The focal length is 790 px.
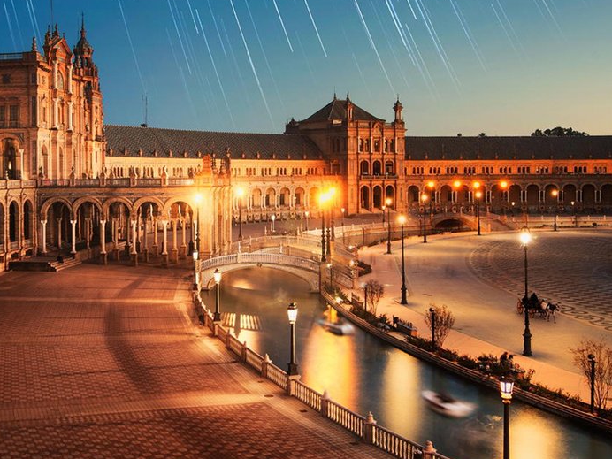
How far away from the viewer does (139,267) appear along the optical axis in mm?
59272

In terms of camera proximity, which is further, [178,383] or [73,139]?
[73,139]

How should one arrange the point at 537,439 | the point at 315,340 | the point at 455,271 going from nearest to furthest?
the point at 537,439 → the point at 315,340 → the point at 455,271

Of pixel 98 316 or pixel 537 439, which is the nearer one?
pixel 537 439

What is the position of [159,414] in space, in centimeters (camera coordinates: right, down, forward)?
(-471, 584, 2551)

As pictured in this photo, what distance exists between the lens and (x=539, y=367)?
36.7 metres

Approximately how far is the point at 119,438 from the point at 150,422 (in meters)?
1.66

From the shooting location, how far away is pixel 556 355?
39.1 m

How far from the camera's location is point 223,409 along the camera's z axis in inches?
1036

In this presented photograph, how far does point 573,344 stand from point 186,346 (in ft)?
63.7

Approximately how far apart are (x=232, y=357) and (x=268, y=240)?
4278 cm

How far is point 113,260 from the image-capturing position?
62.0 m

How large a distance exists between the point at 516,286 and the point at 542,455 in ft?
109

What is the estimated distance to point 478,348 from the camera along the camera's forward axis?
40.5 m

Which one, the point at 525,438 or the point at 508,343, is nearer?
the point at 525,438

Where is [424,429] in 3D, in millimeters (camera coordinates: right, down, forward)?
(4090, 7066, 29861)

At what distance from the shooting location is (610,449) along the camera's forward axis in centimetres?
2785

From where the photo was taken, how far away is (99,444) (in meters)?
22.5

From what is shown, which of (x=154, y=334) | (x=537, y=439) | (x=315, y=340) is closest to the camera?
(x=537, y=439)

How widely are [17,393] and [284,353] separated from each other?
669 inches

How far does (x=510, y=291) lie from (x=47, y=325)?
109 feet

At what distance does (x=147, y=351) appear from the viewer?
1325 inches

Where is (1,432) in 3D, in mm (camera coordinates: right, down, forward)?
(-8936, 5941, 22992)
